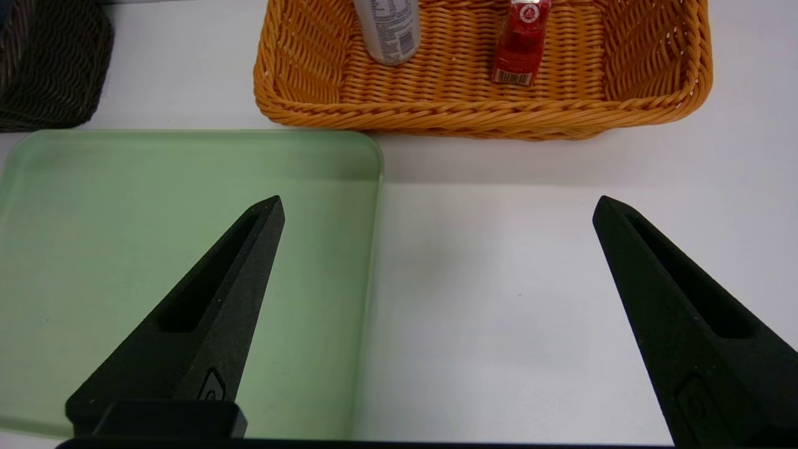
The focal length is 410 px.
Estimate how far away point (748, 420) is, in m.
0.06
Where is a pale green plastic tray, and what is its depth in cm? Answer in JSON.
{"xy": [123, 200], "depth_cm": 37.6}
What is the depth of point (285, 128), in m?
0.38
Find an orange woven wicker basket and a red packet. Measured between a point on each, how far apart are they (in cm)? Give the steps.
Orange woven wicker basket: at (624, 77), depth ≈ 30.2 cm
Red packet: at (522, 39), depth ≈ 27.8 cm
Difference in the image plane ≈ 8.6 cm
Depth difference = 30.2 - 27.8 = 2.4 cm
Straight-line distance = sqrt(difference in the image plane^2 + depth difference^2) = sqrt(8.6^2 + 2.4^2) = 8.9 cm
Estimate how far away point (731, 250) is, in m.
0.29
